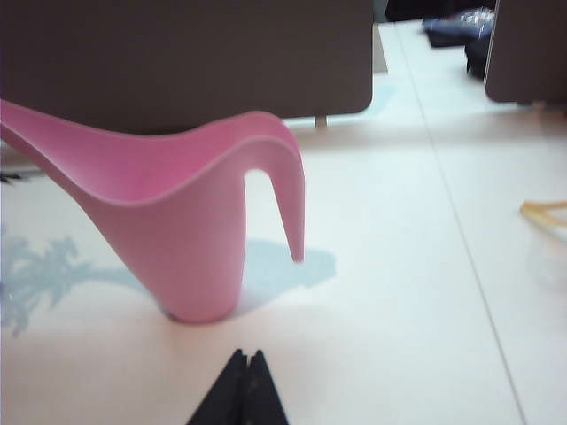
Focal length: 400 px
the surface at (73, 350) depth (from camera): 452 millimeters
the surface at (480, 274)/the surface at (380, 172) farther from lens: the surface at (380, 172)
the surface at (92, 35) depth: 746 millimeters
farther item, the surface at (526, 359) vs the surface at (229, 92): the surface at (229, 92)
